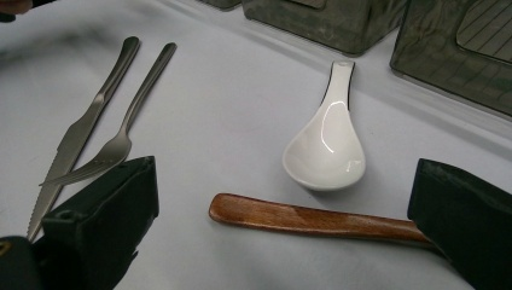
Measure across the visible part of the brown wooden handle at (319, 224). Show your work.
Actual size ≈ 1.2 cm
Opposite edges: (318, 235), (321, 210)
Size in the image = √((321 − 318)² + (235 − 210)²) = 25 px
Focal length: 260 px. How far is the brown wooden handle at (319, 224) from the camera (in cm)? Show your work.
Distance from the camera = focal length × actual size / size in the image = 260 × 1.2 / 25 = 12.5 cm
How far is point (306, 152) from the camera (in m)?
0.147
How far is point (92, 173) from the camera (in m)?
0.167
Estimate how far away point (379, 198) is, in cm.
13.5
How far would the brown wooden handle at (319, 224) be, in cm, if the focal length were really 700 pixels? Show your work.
Distance from the camera = focal length × actual size / size in the image = 700 × 1.2 / 25 = 33.6 cm
